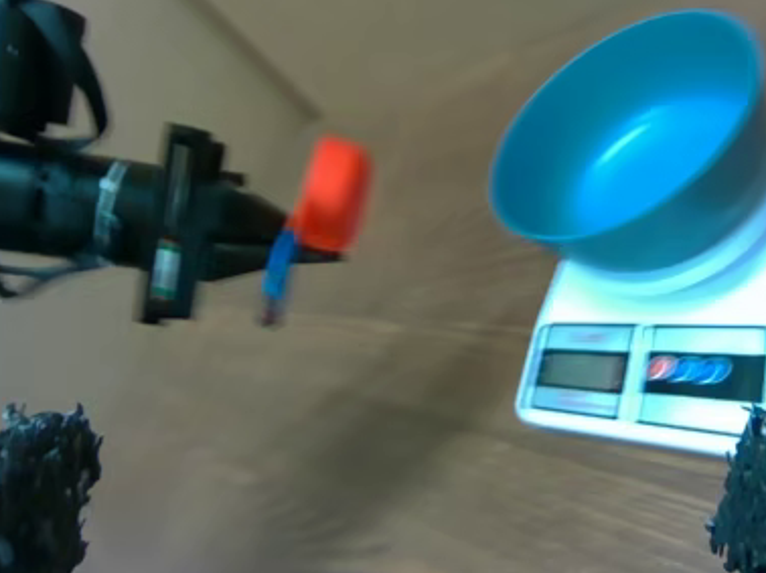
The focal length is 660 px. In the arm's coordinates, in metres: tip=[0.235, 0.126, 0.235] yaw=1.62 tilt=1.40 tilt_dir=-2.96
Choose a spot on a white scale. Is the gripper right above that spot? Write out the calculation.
White scale: at (663, 349)
Where the gripper would land: below the image
Gap right in the image ≈ -0.015 m
Gap up in the image ≈ 0.181 m
Image right, in the arm's axes = (cos(yaw), sin(yaw)) = (cos(1.62), sin(1.62)) = (-0.049, 0.999)
Image up, in the arm's axes = (-sin(yaw), cos(yaw)) = (-0.999, -0.049)
Move = gap right × image right + gap up × image up = -0.015 × (-0.049, 0.999) + 0.181 × (-0.999, -0.049) = (-0.180, -0.024) m
Target = tip + move = (0.235, 0.126) + (-0.180, -0.024) = (0.055, 0.102) m
Distance to move = √((-0.180)² + (-0.024)²) = 0.182 m
Lined up (within 0.02 m)? 0.182 ≥ 0.02, so no
